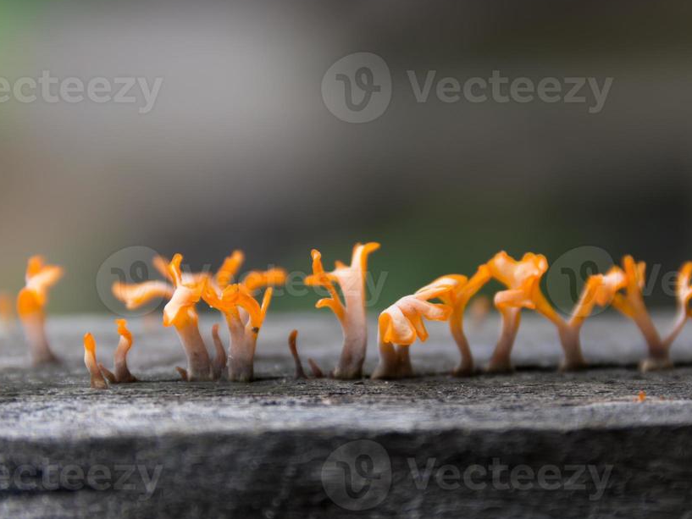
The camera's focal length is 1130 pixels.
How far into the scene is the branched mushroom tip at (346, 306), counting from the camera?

Looks like 115 millimeters.

